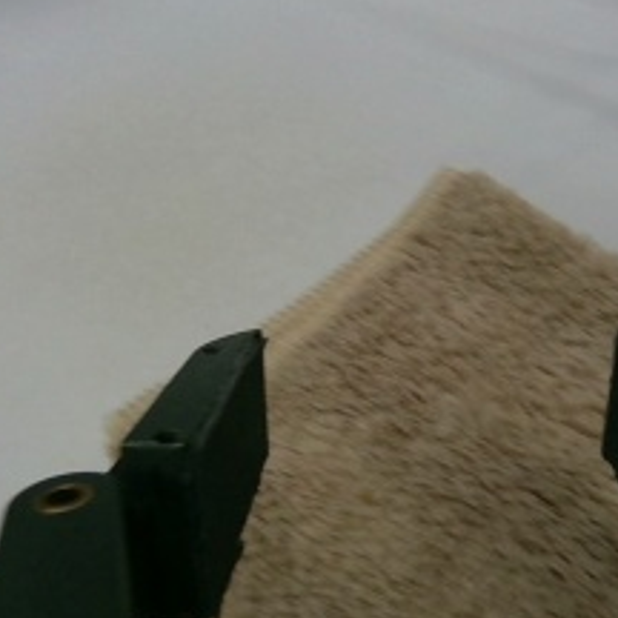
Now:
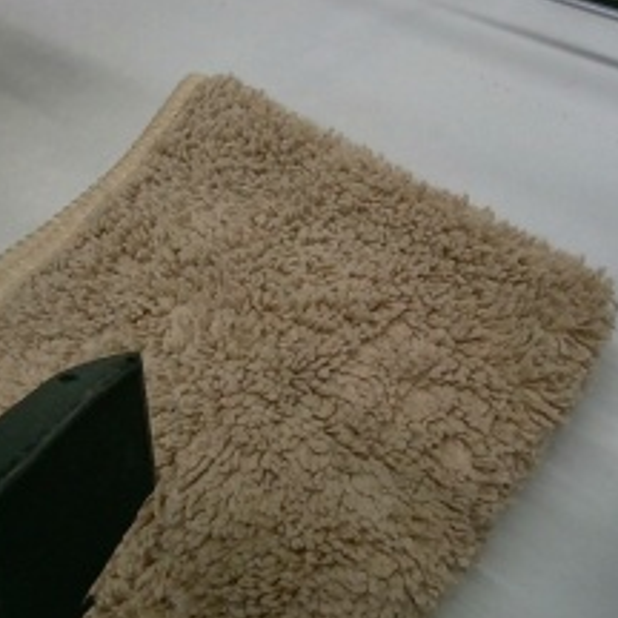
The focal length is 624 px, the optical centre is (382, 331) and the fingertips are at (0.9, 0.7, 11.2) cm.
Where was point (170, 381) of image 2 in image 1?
[450, 470]
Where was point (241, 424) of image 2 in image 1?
[523, 521]
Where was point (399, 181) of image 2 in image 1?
out of view
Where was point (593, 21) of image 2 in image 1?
out of view
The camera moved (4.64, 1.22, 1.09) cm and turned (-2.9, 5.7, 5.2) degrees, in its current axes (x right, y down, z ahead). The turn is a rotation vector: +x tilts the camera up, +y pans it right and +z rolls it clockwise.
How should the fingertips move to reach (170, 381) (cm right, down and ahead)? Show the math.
Match in image 1: (450, 470)
Lens distortion: small
With the camera's turn undone = (450, 470) rotated by (2.9, -5.7, -5.2) degrees = (398, 433)
Shift in x = 398 − 170 = 228 px
Pixels from centre = 398 − 382 = 16 px
Depth = (focal length × move right − pixels from centre × move ahead) ÷ shift = (624 × 4.64 − 16 × 1.09) ÷ 228 = (2895.36 − 17.44) ÷ 228 = 2877.92 ÷ 228 = 12.6 cm
Right of the camera = (x − centre x) × depth ÷ focal length = (170 − 382) × 12.6 ÷ 624 = -4.3 cm
Down from the camera = (y − centre y) × depth ÷ focal length = (381 − 331) × 12.6 ÷ 624 = 1.0 cm
From the fingertips = (right, down, depth) − fingertips = (-4.3, 1.0, 12.6) − (0.9, 0.7, 11.2) = (-5.2, 0.3, 1.4) cm
Is that point where the fingertips would close? no
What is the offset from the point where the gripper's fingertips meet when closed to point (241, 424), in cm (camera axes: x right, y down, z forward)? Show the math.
Match in image 1: (523, 521)
Lens distortion: small
With the camera's turn undone = (523, 521) rotated by (2.9, -5.7, -5.2) degrees = (472, 474)
Shift in x = 472 − 241 = 231 px
Pixels from centre = 472 − 382 = 90 px
Depth = (focal length × move right − pixels from centre × move ahead) ÷ shift = (624 × 4.64 − 90 × 1.09) ÷ 231 = (2895.36 − 98.1) ÷ 231 = 2797.26 ÷ 231 = 12.1 cm
Right of the camera = (x − centre x) × depth ÷ focal length = (241 − 382) × 12.1 ÷ 624 = -2.7 cm
Down from the camera = (y − centre y) × depth ÷ focal length = (424 − 331) × 12.1 ÷ 624 = 1.8 cm
From the fingertips = (right, down, depth) − fingertips = (-2.7, 1.8, 12.1) − (0.9, 0.7, 11.2) = (-3.6, 1.1, 0.9) cm
Is that point where the fingertips would close? maybe
